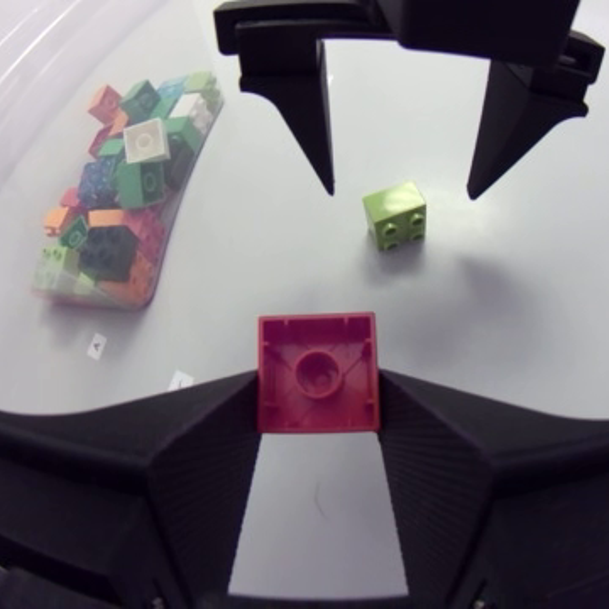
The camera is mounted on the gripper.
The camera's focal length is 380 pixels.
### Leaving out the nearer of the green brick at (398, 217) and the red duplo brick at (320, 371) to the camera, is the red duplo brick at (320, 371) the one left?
no

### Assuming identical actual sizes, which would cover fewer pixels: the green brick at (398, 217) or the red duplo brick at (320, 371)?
the green brick

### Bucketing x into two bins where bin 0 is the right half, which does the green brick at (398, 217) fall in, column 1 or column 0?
column 0

